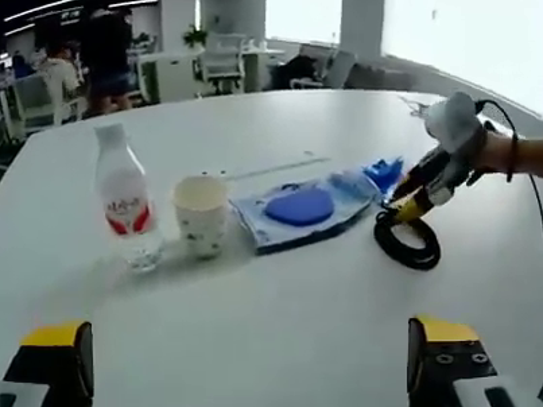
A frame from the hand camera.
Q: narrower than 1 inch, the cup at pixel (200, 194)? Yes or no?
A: no
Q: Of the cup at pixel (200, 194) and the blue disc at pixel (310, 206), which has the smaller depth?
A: the cup
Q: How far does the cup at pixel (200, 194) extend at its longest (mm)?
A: about 99 millimeters
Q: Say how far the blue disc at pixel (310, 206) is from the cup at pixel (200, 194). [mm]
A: about 167 millimeters
